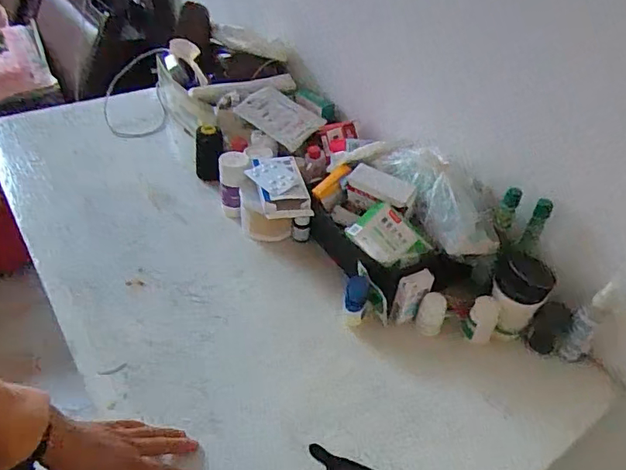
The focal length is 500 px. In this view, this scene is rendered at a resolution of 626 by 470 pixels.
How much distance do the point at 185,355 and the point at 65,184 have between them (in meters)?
0.513

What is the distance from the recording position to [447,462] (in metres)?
0.582

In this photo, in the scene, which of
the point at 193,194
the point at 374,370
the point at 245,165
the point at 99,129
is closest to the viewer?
the point at 374,370

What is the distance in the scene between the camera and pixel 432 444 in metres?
0.598

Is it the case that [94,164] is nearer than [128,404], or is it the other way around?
[128,404]

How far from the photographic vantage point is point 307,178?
896 millimetres

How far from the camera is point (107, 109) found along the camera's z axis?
1197 mm

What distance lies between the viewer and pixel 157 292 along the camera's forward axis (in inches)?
30.26

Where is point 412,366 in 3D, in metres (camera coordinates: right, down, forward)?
(0.135, 0.177, 0.681)

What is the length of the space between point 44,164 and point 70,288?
1.284 ft

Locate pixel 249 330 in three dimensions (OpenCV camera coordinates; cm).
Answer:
(-9.1, 13.6, 72.0)

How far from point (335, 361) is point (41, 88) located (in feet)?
4.918

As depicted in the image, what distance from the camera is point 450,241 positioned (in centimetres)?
69.5

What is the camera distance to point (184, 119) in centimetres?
116.8

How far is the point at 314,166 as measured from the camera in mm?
899

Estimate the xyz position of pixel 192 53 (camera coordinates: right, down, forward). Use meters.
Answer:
(-0.263, -0.396, 1.102)

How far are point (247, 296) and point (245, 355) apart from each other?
108mm

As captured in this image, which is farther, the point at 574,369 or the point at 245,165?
the point at 245,165

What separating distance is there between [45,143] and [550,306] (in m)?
1.025

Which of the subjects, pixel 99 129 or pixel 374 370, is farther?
pixel 99 129

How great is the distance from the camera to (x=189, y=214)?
933 mm

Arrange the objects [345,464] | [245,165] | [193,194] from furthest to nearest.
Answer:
1. [193,194]
2. [245,165]
3. [345,464]

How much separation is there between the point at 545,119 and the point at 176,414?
2.025 feet
